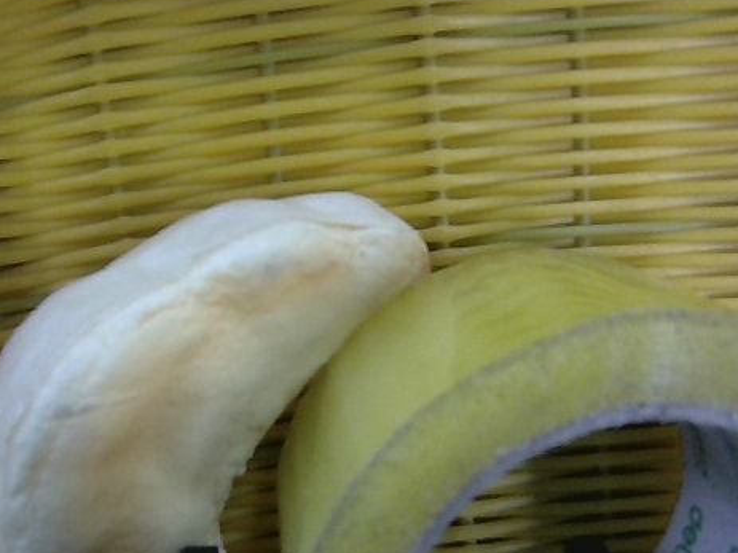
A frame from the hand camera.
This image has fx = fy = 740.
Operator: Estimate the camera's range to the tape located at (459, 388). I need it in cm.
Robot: 11.1
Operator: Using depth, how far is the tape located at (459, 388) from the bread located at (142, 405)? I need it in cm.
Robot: 5.6
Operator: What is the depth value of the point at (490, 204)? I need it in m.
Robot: 0.165
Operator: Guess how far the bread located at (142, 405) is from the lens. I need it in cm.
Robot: 12.8
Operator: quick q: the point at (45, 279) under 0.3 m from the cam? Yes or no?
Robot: Yes
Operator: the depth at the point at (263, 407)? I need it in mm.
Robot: 141
